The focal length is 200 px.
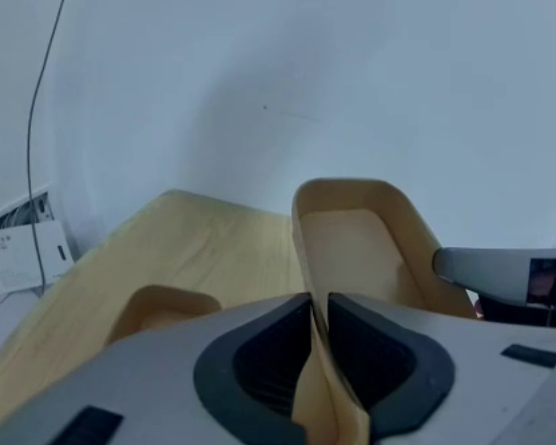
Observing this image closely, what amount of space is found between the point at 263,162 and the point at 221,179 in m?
0.117

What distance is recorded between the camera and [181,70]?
0.371m

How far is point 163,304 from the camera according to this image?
24.7cm

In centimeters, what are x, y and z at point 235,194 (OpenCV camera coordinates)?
(-10.5, -6.8, 50.2)

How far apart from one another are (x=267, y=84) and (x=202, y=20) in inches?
8.59

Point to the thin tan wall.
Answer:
[326,384]

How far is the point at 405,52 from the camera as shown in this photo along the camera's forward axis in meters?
0.278

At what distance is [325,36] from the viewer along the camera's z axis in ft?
0.974

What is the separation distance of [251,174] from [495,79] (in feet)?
2.239

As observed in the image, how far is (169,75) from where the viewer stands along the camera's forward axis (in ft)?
1.242

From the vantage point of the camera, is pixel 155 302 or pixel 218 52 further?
pixel 218 52

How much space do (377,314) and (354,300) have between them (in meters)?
0.018

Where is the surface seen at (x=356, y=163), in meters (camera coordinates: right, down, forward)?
(0.177, -0.133, 0.422)

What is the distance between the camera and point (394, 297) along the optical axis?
0.487 feet

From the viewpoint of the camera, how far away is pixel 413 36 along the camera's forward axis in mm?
254

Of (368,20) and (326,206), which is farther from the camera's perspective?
(368,20)

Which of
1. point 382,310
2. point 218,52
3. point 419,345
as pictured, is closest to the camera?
point 419,345

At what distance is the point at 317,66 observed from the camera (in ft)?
1.088
